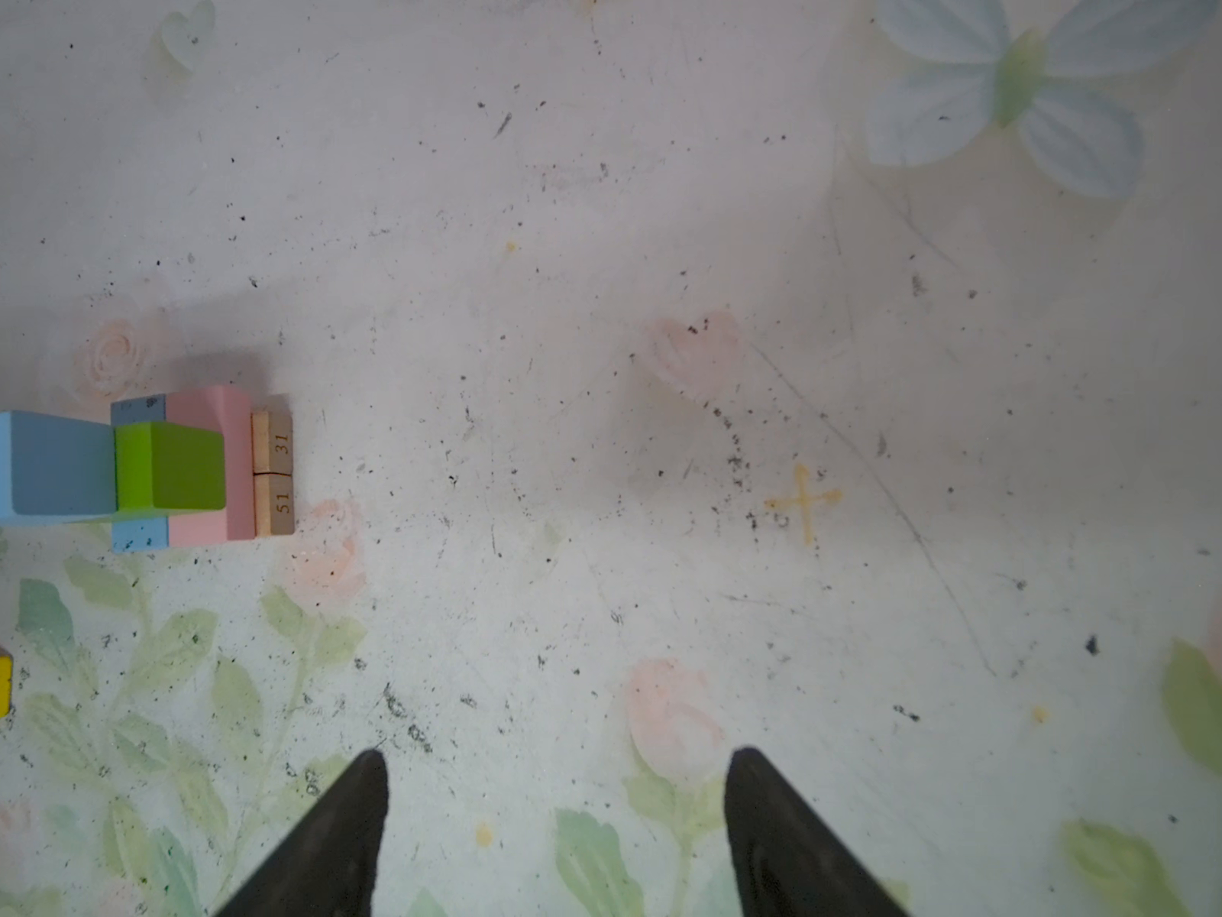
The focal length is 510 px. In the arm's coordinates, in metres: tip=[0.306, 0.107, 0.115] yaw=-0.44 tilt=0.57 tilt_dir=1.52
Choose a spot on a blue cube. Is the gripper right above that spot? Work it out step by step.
Blue cube: pixel (24, 466)
Going straight down, the gripper lands at: (618, 641)
Gap right in the picture: about -0.167 m
Gap up in the picture: about 0.061 m
Picture right, in the arm's axes = (cos(yaw), sin(yaw)) = (cos(-0.44), sin(-0.44)) = (0.905, -0.426)
Picture up, in the arm's axes = (-sin(yaw), cos(yaw)) = (0.426, 0.905)
Move = gap right * picture right + gap up * picture up = -0.167 * (0.905, -0.426) + 0.061 * (0.426, 0.905) = (-0.125, 0.126) m
Target = tip + move = (0.306, 0.107) + (-0.125, 0.126) = (0.181, 0.233) m
Length of the move = sqrt((-0.125)^2 + 0.126^2) = 0.177 m
Lined up (within 0.02 m)? 0.177 >= 0.02, so no
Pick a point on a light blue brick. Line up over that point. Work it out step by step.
Light blue brick: pixel (141, 533)
Going straight down, the gripper lands at: (618, 641)
Gap right in the picture: about -0.193 m
Gap up in the picture: about 0.041 m
Picture right, in the arm's axes = (cos(yaw), sin(yaw)) = (cos(-0.44), sin(-0.44)) = (0.905, -0.426)
Picture up, in the arm's axes = (-sin(yaw), cos(yaw)) = (0.426, 0.905)
Move = gap right * picture right + gap up * picture up = -0.193 * (0.905, -0.426) + 0.041 * (0.426, 0.905) = (-0.157, 0.119) m
Target = tip + move = (0.306, 0.107) + (-0.157, 0.119) = (0.149, 0.226) m
Length of the move = sqrt((-0.157)^2 + 0.119^2) = 0.197 m
Lined up already (within 0.02 m)? 0.197 >= 0.02, so no
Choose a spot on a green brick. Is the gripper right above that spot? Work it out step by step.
Green brick: pixel (167, 456)
Going straight down, the gripper lands at: (618, 641)
Gap right in the picture: about -0.153 m
Gap up in the picture: about 0.066 m
Picture right, in the arm's axes = (cos(yaw), sin(yaw)) = (cos(-0.44), sin(-0.44)) = (0.905, -0.426)
Picture up, in the arm's axes = (-sin(yaw), cos(yaw)) = (0.426, 0.905)
Move = gap right * picture right + gap up * picture up = -0.153 * (0.905, -0.426) + 0.066 * (0.426, 0.905) = (-0.110, 0.125) m
Target = tip + move = (0.306, 0.107) + (-0.110, 0.125) = (0.196, 0.232) m
Length of the move = sqrt((-0.110)^2 + 0.125^2) = 0.167 m
Lined up (within 0.02 m)? 0.167 >= 0.02, so no
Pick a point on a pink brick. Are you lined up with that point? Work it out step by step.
Pink brick: pixel (218, 406)
Going straight down, the gripper lands at: (618, 641)
Gap right in the picture: about -0.157 m
Gap up in the picture: about 0.087 m
Picture right, in the arm's axes = (cos(yaw), sin(yaw)) = (cos(-0.44), sin(-0.44)) = (0.905, -0.426)
Picture up, in the arm's axes = (-sin(yaw), cos(yaw)) = (0.426, 0.905)
Move = gap right * picture right + gap up * picture up = -0.157 * (0.905, -0.426) + 0.087 * (0.426, 0.905) = (-0.105, 0.146) m
Target = tip + move = (0.306, 0.107) + (-0.105, 0.146) = (0.201, 0.253) m
Length of the move = sqrt((-0.105)^2 + 0.146^2) = 0.180 m
Lined up (within 0.02 m)? 0.180 >= 0.02, so no
